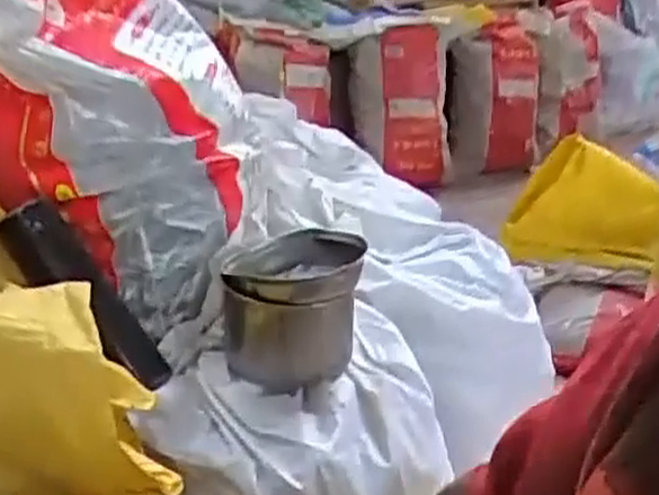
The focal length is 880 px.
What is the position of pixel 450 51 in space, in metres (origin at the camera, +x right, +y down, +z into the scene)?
(0.394, -0.641, 2.859)

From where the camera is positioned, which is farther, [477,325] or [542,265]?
[542,265]

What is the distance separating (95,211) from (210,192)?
12.6 cm

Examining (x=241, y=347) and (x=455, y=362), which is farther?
(x=455, y=362)

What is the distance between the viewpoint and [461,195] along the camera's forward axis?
267.9cm

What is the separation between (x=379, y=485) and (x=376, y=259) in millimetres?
425

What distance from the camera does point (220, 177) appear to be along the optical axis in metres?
1.01

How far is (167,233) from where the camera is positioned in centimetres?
95.4

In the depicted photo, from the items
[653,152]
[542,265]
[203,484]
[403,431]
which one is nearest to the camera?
[203,484]

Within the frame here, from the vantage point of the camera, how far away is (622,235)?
6.543 feet

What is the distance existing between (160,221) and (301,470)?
12.60 inches

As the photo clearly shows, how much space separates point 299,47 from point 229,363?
6.511 ft

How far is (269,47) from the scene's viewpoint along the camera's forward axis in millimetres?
2691

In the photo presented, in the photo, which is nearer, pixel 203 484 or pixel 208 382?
pixel 203 484

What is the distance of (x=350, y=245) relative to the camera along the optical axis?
947mm

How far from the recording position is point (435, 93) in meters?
2.78

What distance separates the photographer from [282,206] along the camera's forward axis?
120.6 centimetres

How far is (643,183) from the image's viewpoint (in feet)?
6.58

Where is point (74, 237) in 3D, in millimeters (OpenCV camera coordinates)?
(-264, -11, 923)

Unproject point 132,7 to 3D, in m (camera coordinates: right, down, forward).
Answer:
(-0.228, -0.278, 1.026)

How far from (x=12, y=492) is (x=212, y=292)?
0.32 meters

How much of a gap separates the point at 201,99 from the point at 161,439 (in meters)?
0.37

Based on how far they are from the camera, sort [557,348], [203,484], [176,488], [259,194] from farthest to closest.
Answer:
[557,348] → [259,194] → [203,484] → [176,488]
